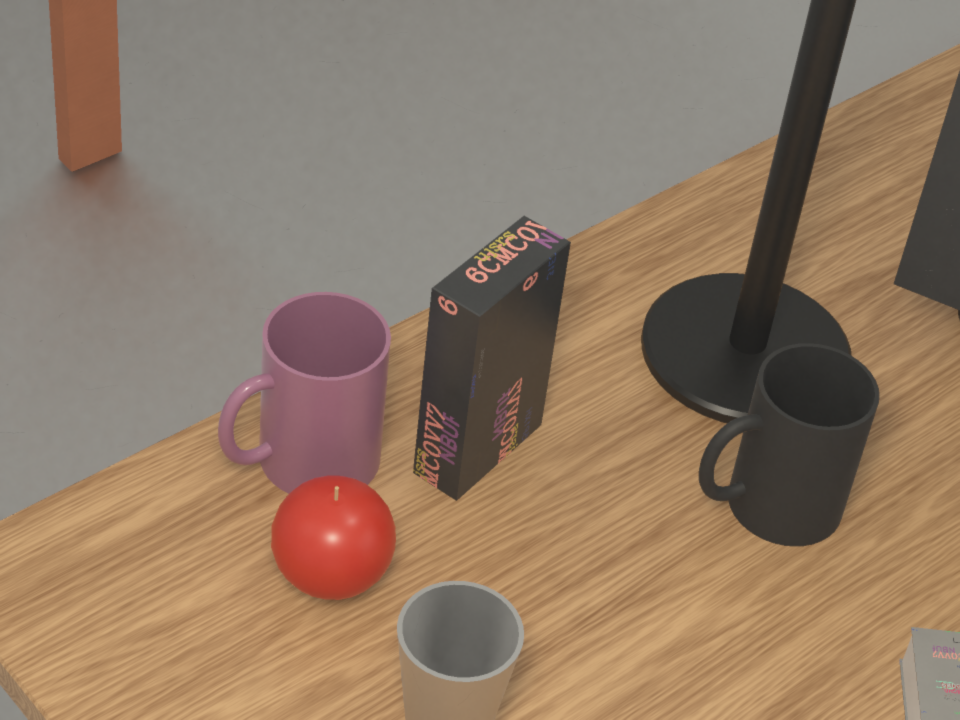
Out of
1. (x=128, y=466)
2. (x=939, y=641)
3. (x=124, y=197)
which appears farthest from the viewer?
(x=124, y=197)

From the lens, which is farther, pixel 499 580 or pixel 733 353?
pixel 733 353

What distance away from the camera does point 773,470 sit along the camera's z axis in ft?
4.43

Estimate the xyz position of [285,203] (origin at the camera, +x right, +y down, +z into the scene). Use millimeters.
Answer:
(-266, -214, 2870)

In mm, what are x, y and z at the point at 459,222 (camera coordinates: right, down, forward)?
(-28, -188, 2875)

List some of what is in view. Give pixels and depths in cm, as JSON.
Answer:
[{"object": "box", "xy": [489, 355], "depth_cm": 131.6}, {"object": "cup", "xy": [457, 647], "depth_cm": 125.7}]

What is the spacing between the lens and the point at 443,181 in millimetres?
2935

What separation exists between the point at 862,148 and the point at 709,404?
1.161ft

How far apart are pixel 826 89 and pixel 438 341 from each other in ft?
0.97

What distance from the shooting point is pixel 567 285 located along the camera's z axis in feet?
5.11

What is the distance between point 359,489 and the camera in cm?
130.1

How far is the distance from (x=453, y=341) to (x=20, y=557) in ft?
1.01

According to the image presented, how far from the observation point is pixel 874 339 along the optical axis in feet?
5.07

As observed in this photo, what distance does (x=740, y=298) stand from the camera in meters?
1.48

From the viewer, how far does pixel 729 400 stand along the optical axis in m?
1.47

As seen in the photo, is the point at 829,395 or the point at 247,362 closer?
the point at 829,395

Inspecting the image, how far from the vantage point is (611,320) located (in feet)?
5.03

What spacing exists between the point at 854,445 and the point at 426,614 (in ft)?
1.00
